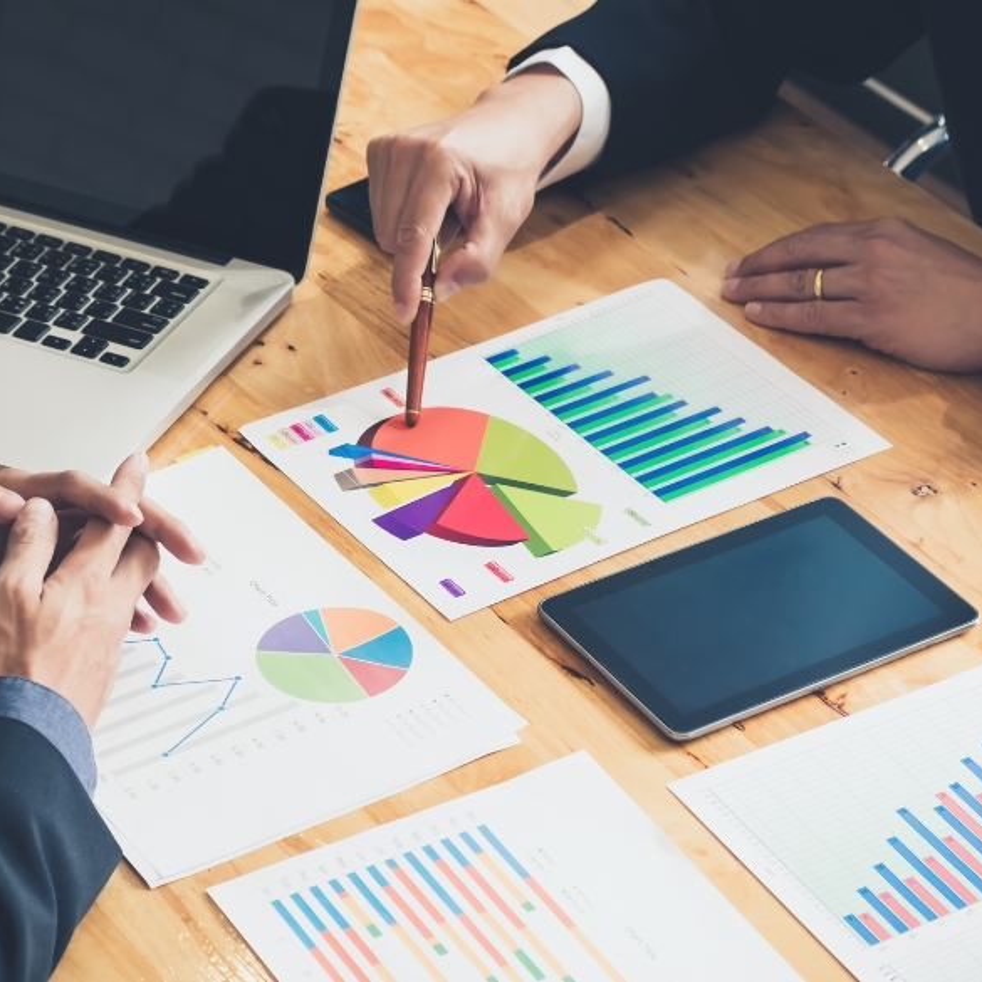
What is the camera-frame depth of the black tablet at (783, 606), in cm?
109.3
